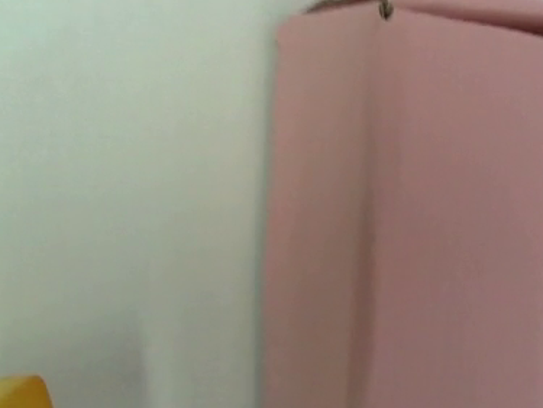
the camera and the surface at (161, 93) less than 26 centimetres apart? Yes
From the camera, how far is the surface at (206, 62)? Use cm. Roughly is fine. 13 centimetres
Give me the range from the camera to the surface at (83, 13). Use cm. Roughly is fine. 12 centimetres
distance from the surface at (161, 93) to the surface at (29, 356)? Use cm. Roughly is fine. 6 centimetres
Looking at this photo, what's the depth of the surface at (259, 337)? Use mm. 146 millimetres
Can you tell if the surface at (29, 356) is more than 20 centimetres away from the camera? No
